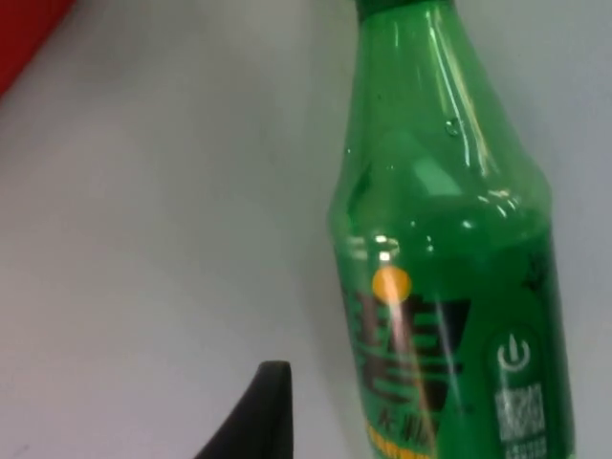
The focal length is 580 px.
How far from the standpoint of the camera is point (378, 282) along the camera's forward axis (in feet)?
0.506

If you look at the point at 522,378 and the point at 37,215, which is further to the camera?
the point at 37,215

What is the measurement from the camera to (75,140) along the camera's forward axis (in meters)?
0.189

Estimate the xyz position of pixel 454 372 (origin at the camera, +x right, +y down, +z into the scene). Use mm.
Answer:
(37, 33, 148)

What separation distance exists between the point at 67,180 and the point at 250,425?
13.2 cm

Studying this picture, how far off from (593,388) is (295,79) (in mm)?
146

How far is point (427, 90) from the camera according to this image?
0.544 feet

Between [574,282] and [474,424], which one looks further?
[574,282]

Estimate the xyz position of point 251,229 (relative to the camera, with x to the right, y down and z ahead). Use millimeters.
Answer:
(-19, -4, 195)

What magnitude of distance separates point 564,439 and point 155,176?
14.3 centimetres

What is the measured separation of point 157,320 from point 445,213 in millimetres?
104

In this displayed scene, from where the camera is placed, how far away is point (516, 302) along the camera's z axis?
0.147 metres

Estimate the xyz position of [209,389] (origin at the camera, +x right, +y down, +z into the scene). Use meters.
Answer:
(-0.034, 0.051, 0.202)

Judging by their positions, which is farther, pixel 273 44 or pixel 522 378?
pixel 273 44

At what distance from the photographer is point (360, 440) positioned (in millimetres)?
206

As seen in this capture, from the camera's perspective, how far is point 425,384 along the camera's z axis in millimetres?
152

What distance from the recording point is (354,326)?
0.166 metres

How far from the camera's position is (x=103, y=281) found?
0.196m

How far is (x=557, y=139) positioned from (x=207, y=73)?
0.115 m

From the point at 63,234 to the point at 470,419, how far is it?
0.451ft

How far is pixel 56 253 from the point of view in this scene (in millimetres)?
194
